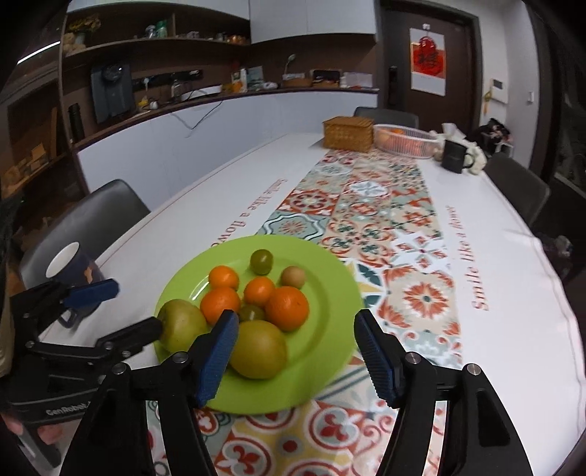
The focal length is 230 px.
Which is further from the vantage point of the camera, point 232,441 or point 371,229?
point 371,229

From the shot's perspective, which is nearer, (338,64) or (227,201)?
(227,201)

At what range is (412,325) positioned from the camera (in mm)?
202

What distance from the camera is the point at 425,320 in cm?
20.4

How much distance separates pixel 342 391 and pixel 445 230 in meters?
0.311

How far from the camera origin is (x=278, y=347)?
0.156 m

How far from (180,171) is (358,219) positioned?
101.4 cm

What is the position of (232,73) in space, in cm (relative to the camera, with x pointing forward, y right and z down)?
(125.1, -47.8, -133.7)

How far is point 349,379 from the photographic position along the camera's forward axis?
0.168 metres

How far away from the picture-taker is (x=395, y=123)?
94.7 cm

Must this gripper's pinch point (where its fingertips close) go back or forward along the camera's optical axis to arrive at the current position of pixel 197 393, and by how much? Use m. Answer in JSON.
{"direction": "back", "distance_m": 0.069}

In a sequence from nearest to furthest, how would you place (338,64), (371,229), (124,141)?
1. (371,229)
2. (124,141)
3. (338,64)

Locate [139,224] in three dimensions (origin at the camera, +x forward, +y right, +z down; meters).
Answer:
(0.399, -0.337, -0.060)

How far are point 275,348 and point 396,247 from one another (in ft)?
0.737

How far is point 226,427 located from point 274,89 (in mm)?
2143

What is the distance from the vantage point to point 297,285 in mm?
232

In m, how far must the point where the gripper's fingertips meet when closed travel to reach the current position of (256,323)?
0.050

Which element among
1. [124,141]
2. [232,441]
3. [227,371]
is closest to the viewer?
[232,441]

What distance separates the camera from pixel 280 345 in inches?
6.27

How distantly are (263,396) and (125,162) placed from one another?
1.013 meters

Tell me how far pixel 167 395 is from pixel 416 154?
82.8cm

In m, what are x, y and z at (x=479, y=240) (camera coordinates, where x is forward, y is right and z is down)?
(0.298, 0.318, -0.020)

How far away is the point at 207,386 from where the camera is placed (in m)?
0.068

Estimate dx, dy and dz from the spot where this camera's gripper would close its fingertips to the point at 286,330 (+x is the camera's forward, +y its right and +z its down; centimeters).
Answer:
(6.0, -0.9, 3.1)

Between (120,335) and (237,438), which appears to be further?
(237,438)

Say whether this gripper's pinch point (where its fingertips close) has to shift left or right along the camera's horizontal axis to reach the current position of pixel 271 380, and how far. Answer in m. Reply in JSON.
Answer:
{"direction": "left", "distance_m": 0.021}

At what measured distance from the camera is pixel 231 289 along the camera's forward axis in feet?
0.697
